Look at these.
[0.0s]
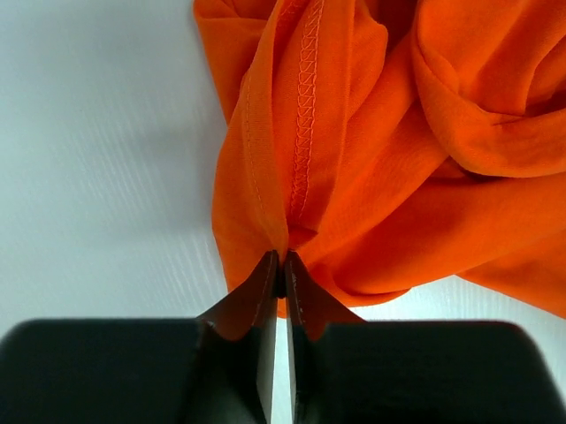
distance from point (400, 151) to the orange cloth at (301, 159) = 5.6 centimetres
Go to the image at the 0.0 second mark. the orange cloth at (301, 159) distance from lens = 12.9 centimetres
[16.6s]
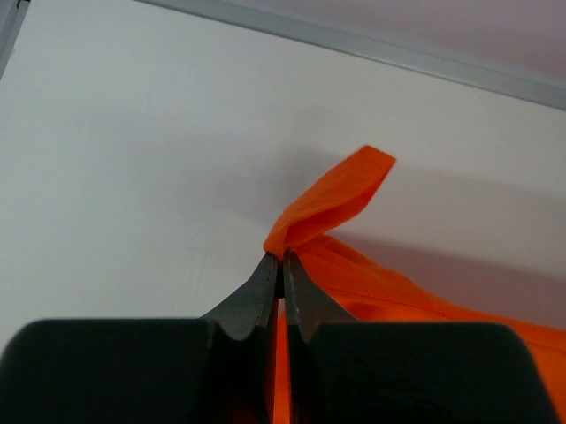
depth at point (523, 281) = 34.1 centimetres
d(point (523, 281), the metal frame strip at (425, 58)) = 25.2 centimetres
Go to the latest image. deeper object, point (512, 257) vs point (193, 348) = point (512, 257)
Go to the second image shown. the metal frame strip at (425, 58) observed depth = 37.2 centimetres
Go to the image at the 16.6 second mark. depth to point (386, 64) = 37.0 centimetres
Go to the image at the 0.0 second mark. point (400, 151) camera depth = 15.8 centimetres
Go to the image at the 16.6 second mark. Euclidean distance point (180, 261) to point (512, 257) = 33.1 centimetres
